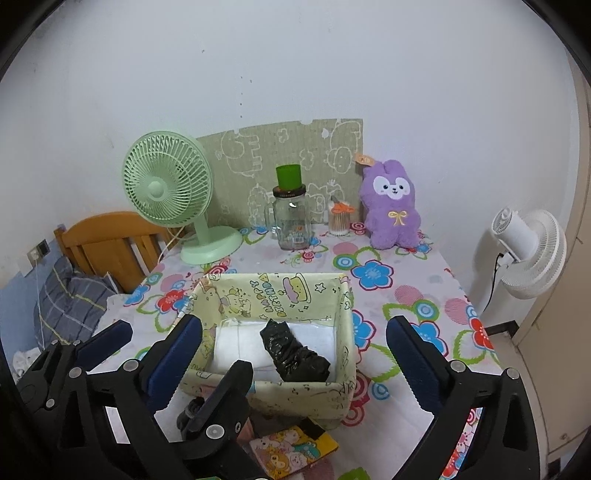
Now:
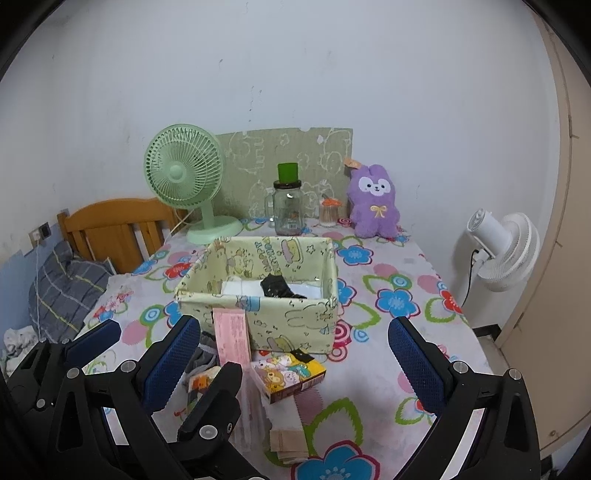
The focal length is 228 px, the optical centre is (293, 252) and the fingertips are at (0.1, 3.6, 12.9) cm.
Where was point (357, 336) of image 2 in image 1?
[376, 393]
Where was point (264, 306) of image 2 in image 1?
[261, 391]
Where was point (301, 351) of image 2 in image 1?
[310, 421]
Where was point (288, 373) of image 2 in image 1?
[294, 455]
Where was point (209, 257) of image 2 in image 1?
[196, 302]
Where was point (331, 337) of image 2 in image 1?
[345, 406]
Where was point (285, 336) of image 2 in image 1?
[290, 410]
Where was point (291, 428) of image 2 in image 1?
out of view
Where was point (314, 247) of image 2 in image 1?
[325, 285]
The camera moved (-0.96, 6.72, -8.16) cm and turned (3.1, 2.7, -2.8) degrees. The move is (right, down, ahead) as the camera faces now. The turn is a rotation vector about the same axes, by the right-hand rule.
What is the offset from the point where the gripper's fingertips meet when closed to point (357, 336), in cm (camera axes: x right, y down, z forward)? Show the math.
In image 1: (376, 393)
Lens distortion: too large to triangulate
Depth by eye ≈ 30.3 cm
Right of the camera ≈ 9.1 cm
Down from the camera ≈ 12.1 cm
From the fingertips = (right, down, depth) − fingertips = (9.1, 12.1, 30.3) − (0.1, 3.6, 12.9) = (9.0, 8.5, 17.4) cm
Would closing now pinch that exact spot? no
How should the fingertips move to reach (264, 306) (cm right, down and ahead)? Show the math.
In image 1: (261, 391)
Lens distortion: too large to triangulate
Depth by eye ≈ 23.8 cm
Right of the camera = (x − centre x) × depth / focal length = (264 − 293) × 23.8 / 228 = -3.0 cm
Down from the camera = (y − centre y) × depth / focal length = (306 − 252) × 23.8 / 228 = 5.6 cm
From the fingertips = (right, down, depth) − fingertips = (-3.0, 5.6, 23.8) − (0.1, 3.6, 12.9) = (-3.1, 2.0, 10.9) cm
Would closing now pinch that exact spot? no
